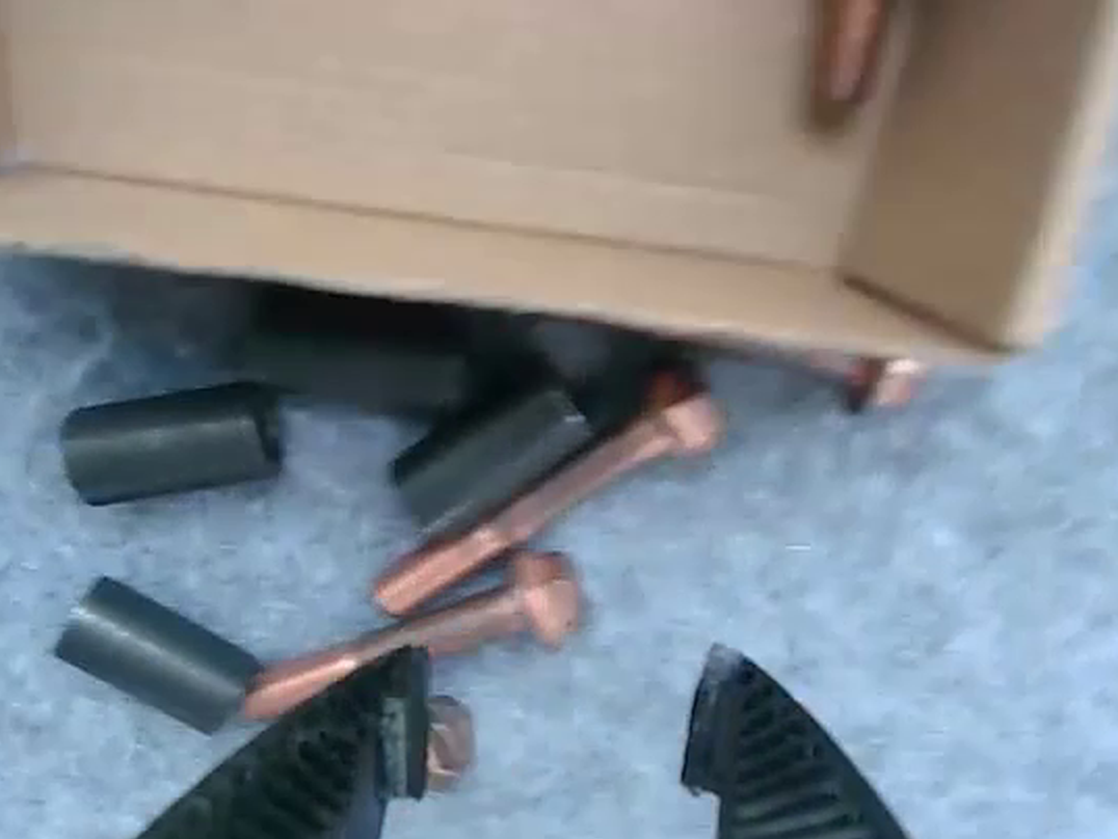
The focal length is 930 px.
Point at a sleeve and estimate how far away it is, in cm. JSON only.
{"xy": [156, 657], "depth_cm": 17.7}
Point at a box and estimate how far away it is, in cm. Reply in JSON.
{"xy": [439, 250], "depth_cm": 13.4}
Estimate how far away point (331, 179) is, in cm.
15.3
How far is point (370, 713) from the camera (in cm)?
11.2
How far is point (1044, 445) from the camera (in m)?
0.172
